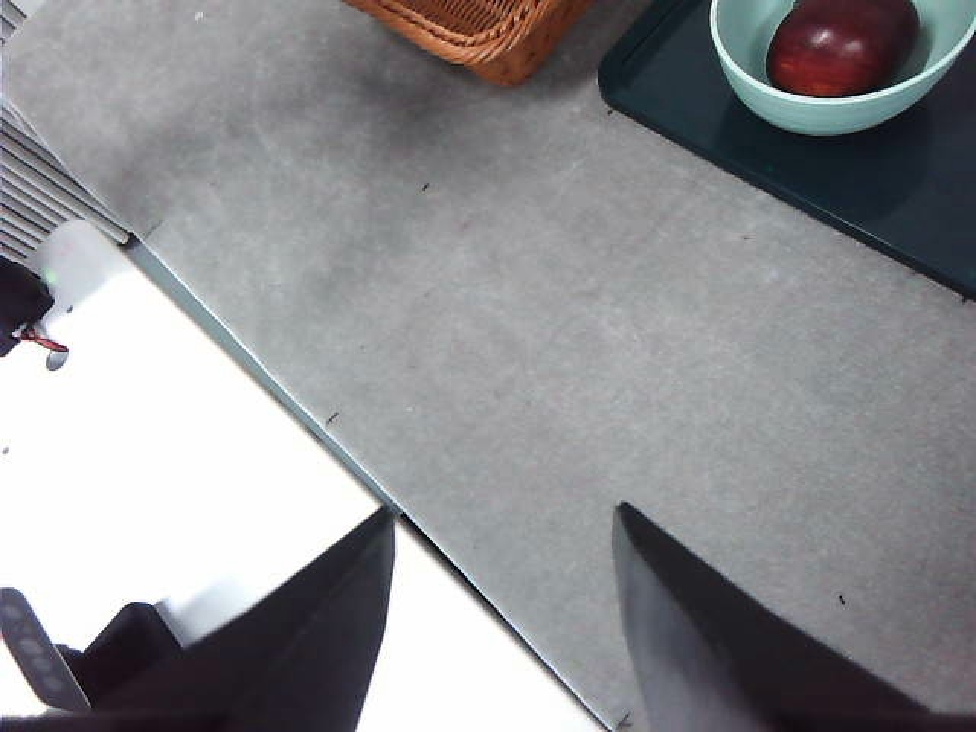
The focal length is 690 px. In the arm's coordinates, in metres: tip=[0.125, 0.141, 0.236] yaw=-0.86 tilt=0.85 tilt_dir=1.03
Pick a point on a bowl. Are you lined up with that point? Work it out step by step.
Bowl: pixel (743, 23)
Going straight down, the gripper lands at: (658, 620)
Error right in the picture ≈ 0.074 m
Error up in the picture ≈ 0.296 m
Picture right, in the arm's axes = (cos(yaw), sin(yaw)) = (cos(-0.86), sin(-0.86)) = (0.652, -0.758)
Picture up, in the arm's axes = (-sin(yaw), cos(yaw)) = (0.758, 0.652)
Move = error right × picture right + error up × picture up = 0.074 × (0.652, -0.758) + 0.296 × (0.758, 0.652) = (0.273, 0.137) m
Goal = tip + move = (0.125, 0.141) + (0.273, 0.137) = (0.398, 0.278) m
Length of the move = √(0.273² + 0.137²) = 0.305 m
Lined up (within 0.02 m)? 0.305 ≥ 0.02, so no
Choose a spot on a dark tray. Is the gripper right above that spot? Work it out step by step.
Dark tray: pixel (892, 183)
Going straight down, the gripper lands at: (658, 620)
Error right in the picture ≈ 0.132 m
Error up in the picture ≈ 0.204 m
Picture right, in the arm's axes = (cos(yaw), sin(yaw)) = (cos(-0.86), sin(-0.86)) = (0.652, -0.758)
Picture up, in the arm's axes = (-sin(yaw), cos(yaw)) = (0.758, 0.652)
Move = error right × picture right + error up × picture up = 0.132 × (0.652, -0.758) + 0.204 × (0.758, 0.652) = (0.241, 0.033) m
Goal = tip + move = (0.125, 0.141) + (0.241, 0.033) = (0.366, 0.174) m
Length of the move = √(0.241² + 0.033²) = 0.243 m
Lined up (within 0.02 m)? 0.243 ≥ 0.02, so no
